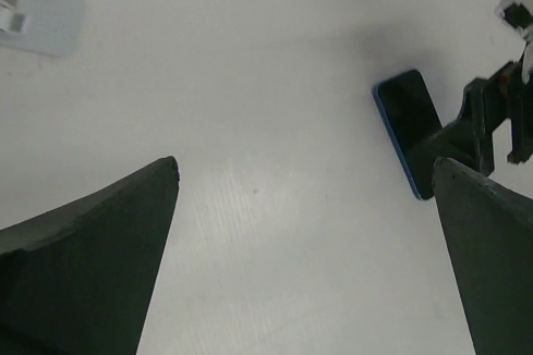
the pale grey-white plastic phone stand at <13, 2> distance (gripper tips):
284 millimetres
